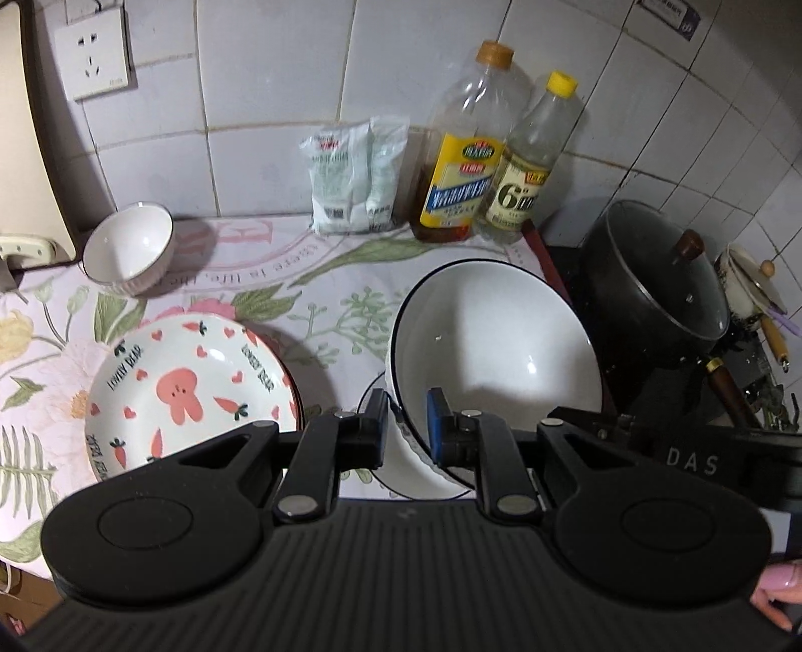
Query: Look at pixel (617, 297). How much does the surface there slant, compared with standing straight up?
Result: 2 degrees
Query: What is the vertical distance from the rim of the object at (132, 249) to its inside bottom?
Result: 2 in
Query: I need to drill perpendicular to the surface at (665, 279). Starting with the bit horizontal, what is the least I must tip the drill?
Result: 3 degrees
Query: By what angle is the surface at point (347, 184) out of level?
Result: 65 degrees
